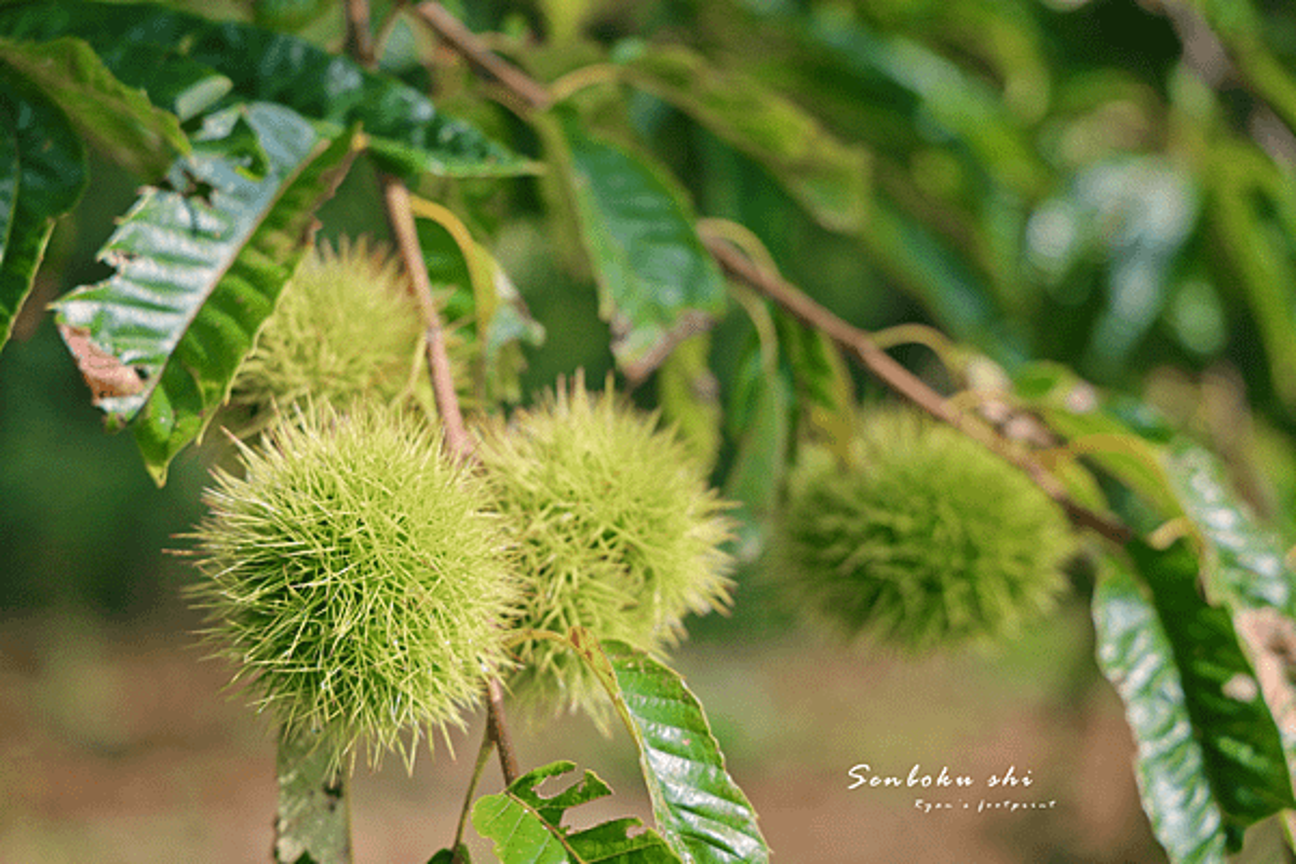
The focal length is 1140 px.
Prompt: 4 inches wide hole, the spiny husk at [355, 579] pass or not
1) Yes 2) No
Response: 1

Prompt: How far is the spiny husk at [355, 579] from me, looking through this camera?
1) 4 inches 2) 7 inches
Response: 2

